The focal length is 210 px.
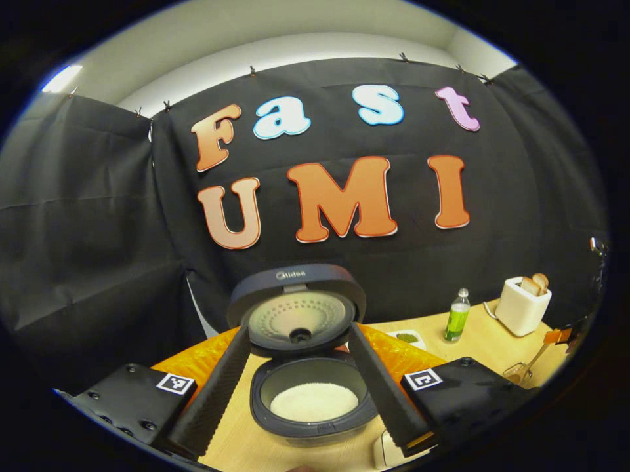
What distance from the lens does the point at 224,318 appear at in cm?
102.3

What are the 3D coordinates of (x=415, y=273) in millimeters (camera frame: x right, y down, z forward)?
(368, 150, 691)

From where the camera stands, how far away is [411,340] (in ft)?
1.866

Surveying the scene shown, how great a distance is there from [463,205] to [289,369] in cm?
79.6

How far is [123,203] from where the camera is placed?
599 mm

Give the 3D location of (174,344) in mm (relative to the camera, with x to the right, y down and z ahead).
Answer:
(-674, 619, 735)

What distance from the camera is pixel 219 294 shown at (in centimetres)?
99.0

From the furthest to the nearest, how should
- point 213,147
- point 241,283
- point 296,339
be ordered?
point 213,147, point 296,339, point 241,283

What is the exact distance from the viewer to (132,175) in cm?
66.1

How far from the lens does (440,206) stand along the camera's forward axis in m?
0.650

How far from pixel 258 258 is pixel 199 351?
755 millimetres

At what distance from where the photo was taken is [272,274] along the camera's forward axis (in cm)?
27.3

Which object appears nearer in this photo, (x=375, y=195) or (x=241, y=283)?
(x=241, y=283)

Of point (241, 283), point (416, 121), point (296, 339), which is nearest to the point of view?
point (241, 283)

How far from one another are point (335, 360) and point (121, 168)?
1123mm

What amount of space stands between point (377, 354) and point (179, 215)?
107.3 centimetres

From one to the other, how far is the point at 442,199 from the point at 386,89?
546 millimetres

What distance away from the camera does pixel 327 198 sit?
0.721 m

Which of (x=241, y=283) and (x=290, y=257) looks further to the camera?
(x=290, y=257)

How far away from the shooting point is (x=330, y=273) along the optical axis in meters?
0.280

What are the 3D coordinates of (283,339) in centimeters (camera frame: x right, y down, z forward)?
(-5.7, 23.5, 37.1)

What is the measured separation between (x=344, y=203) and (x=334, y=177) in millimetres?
110
